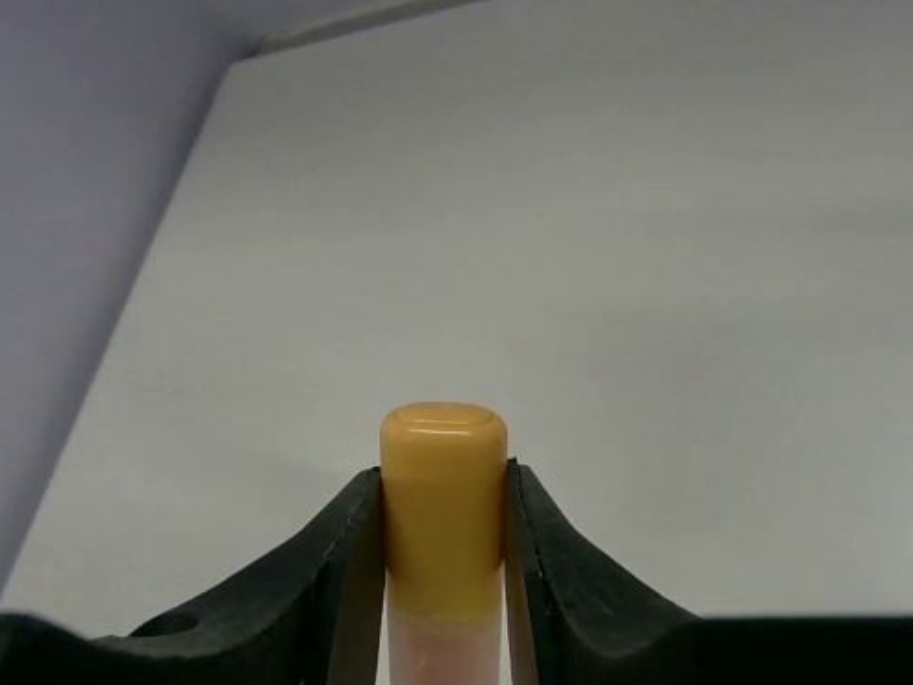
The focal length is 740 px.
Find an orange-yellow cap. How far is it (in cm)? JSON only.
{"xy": [441, 448], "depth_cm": 13.6}
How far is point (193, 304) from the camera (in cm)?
60.1
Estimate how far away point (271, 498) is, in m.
0.47
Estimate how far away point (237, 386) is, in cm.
53.2
